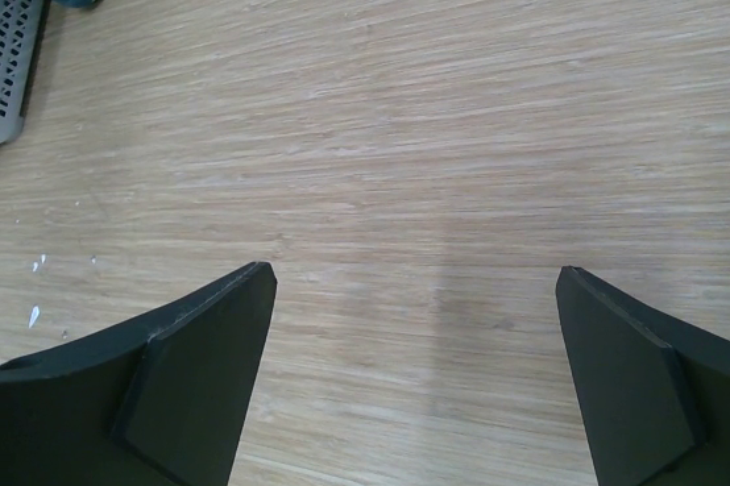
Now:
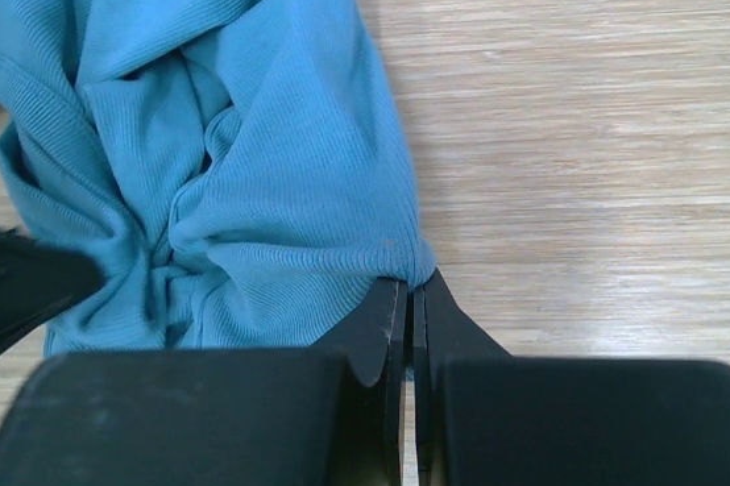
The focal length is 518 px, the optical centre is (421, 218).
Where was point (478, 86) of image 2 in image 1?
[562, 94]
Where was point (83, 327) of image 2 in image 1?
hidden
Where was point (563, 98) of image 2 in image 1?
[649, 100]
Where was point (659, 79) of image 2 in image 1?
out of view
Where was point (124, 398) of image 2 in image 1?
on the gripper
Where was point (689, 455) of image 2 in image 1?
on the gripper
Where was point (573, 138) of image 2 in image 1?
[659, 141]
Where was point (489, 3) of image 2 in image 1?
[577, 14]
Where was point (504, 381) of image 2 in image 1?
on the gripper
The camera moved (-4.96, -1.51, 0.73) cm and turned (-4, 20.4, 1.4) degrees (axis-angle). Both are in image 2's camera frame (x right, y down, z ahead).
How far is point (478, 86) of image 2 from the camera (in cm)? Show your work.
In image 1: (562, 94)
Lens distortion: small
Without the rotation = (562, 94) rotated by (4, -20.4, -1.4) degrees = (371, 58)
Parallax in x = 371 - 478 = -107 px
Pixels from centre = 371 - 421 = -50 px
Depth = (focal length * move right - pixels from centre * move ahead) / parallax = (518 * (-4.96) - (-50) * 0.73) / (-107) = (-2569.28 - (-36.5)) / (-107) = -2532.78 / (-107) = 23.7 cm
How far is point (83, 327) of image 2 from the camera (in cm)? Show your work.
In image 1: hidden, so can't triangulate
Depth ≈ 19.7 cm
